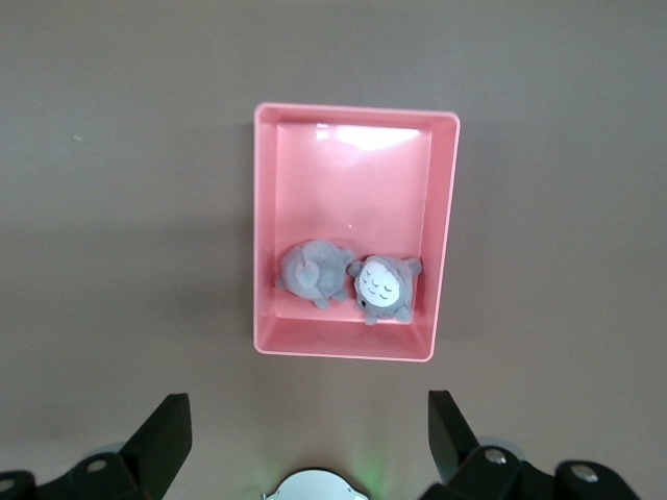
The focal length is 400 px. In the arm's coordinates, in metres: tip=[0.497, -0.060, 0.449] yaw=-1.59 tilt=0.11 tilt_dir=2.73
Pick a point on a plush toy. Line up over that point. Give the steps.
Plush toy: pixel (383, 278)
Spot straight below the gripper: (338, 226)
Gap right in the image ≈ 0.062 m
Gap up in the image ≈ -0.062 m
Image right, in the arm's axes = (cos(yaw), sin(yaw)) = (cos(-1.59), sin(-1.59)) = (-0.019, -1.000)
Image up, in the arm's axes = (-sin(yaw), cos(yaw)) = (1.000, -0.019)
Move = gap right × image right + gap up × image up = 0.062 × (-0.019, -1.000) + (-0.062) × (1.000, -0.019) = (-0.063, -0.061) m
Target = tip + move = (0.497, -0.060) + (-0.063, -0.061) = (0.434, -0.121) m
Distance to move = √((-0.063)² + (-0.061)²) = 0.088 m
Lined up before moving (within 0.02 m)? 0.088 ≥ 0.02, so no
